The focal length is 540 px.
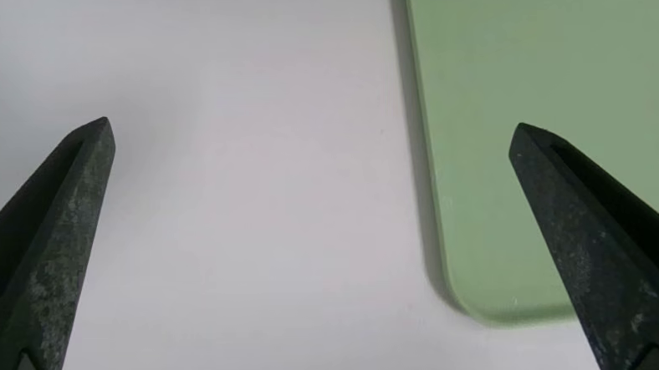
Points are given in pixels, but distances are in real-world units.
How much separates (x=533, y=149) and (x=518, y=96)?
0.25 meters

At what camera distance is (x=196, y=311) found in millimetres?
302

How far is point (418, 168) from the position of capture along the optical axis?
33.6 centimetres

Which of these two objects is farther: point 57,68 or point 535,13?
point 535,13

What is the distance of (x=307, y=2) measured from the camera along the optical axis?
1.097ft

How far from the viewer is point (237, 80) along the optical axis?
32.1 centimetres

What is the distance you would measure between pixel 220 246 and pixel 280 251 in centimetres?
3.5

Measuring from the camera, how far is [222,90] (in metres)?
0.32

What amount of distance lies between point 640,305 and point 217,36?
28.3cm

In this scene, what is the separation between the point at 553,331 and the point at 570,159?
0.852 ft

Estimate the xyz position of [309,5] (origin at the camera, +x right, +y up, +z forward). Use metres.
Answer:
(-0.013, 0.113, 0.335)

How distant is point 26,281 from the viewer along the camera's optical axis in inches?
2.90

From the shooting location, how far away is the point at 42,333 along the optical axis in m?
0.08

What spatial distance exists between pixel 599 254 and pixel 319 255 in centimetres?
22.9

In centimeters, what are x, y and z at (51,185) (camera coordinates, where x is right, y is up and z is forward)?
(-5.0, 0.0, 9.3)

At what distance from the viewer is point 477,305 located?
13.02 inches

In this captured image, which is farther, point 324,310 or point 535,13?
point 535,13

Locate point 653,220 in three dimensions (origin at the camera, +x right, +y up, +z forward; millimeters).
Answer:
(53, -6, 96)

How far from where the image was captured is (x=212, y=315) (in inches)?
11.95

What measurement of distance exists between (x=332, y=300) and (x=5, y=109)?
0.22 m

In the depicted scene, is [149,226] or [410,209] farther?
[410,209]
